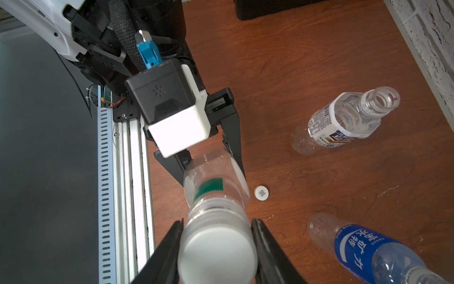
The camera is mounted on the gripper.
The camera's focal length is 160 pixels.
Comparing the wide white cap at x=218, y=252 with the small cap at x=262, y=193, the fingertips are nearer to the wide white cap.
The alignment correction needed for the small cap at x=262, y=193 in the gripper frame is 95 mm right and 172 mm down.
